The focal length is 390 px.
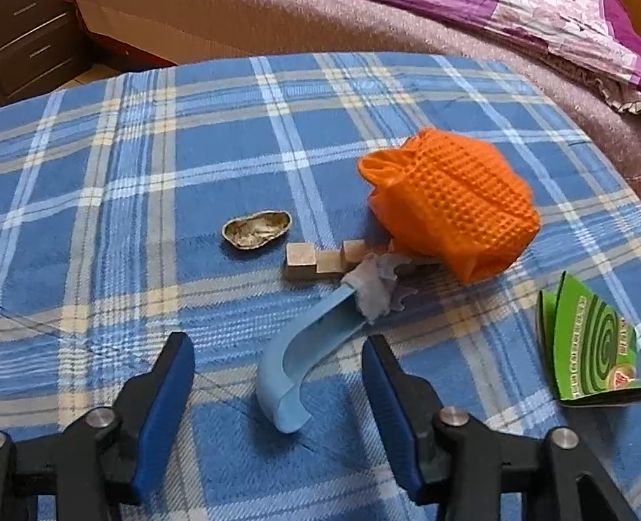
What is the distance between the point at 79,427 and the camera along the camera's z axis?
0.067 meters

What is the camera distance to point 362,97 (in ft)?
0.784

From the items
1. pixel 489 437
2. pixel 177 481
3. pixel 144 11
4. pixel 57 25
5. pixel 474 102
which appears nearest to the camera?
pixel 489 437

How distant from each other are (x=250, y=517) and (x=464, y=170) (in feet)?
0.442

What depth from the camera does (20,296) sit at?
5.26 inches

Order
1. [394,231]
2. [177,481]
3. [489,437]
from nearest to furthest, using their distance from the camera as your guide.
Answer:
[489,437], [177,481], [394,231]

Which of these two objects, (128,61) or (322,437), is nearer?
(322,437)

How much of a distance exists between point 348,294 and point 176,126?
0.145m

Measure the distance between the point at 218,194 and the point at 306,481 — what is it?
0.129 meters

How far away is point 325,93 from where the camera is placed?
0.237 meters

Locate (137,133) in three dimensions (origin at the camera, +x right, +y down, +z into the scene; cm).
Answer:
(-10.5, -7.3, 20.0)

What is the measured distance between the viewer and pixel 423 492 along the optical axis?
0.225ft

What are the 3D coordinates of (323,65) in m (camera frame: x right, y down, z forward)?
(0.005, -0.142, 0.261)

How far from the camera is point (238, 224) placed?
0.531ft

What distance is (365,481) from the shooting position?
0.373 ft

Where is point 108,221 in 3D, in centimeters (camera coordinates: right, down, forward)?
(-9.8, -1.8, 16.2)

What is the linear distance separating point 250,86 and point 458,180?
0.167 m

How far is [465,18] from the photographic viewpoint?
1.891 feet

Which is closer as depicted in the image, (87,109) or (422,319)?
(422,319)

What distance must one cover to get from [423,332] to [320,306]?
0.045 m

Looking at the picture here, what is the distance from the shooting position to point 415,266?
0.515ft

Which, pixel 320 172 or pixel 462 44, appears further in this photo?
pixel 462 44

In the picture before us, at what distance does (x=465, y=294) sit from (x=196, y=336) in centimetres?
11.1
